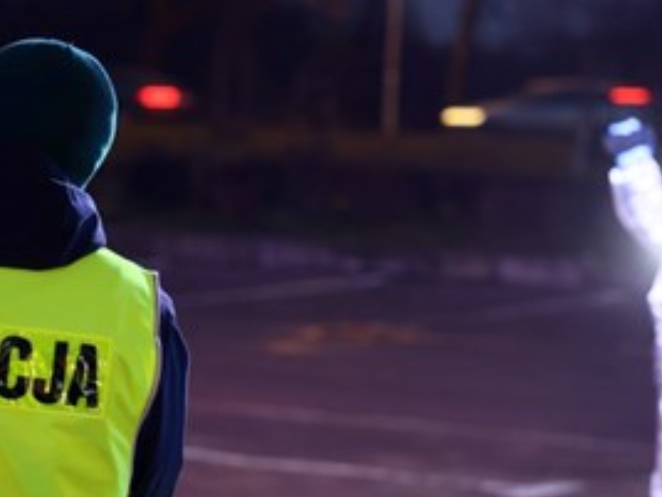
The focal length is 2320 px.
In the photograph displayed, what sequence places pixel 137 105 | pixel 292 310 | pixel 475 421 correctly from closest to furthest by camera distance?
pixel 475 421
pixel 292 310
pixel 137 105

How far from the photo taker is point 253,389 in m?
13.1

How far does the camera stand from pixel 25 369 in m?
3.16

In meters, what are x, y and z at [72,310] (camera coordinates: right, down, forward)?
(-0.36, 0.09, 3.20)

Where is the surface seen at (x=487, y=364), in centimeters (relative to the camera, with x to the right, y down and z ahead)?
(98, 73, 1456)

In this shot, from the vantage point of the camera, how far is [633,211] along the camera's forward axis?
22.6 feet

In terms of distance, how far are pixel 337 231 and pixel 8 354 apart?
2110 cm

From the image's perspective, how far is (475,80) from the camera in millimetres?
44751

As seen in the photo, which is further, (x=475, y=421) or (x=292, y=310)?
(x=292, y=310)

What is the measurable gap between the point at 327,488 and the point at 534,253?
12037 millimetres

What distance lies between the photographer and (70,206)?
127 inches

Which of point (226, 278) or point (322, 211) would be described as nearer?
point (226, 278)

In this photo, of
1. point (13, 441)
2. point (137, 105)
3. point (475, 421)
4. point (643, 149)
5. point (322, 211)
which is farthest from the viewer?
point (137, 105)

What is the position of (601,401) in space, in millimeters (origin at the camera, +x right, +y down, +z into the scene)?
(1510, 857, 13029)

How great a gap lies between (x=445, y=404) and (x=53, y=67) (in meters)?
9.52

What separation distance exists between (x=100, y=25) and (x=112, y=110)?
4424cm

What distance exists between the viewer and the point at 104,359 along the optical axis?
3.21 m

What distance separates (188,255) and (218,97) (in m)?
5.92

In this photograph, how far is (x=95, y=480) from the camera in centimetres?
323

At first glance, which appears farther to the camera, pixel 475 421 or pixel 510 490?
pixel 475 421

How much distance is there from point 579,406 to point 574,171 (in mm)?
12038

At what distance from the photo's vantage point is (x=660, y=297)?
22.9ft

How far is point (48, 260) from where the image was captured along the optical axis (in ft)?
10.5
